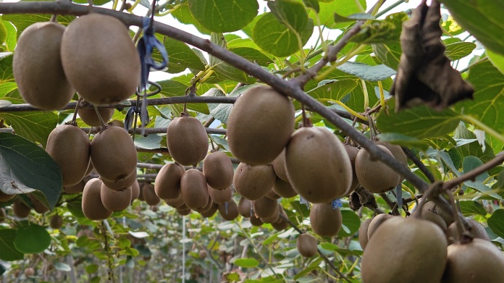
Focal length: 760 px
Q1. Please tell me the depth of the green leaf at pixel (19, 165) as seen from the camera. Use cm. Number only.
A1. 65.1

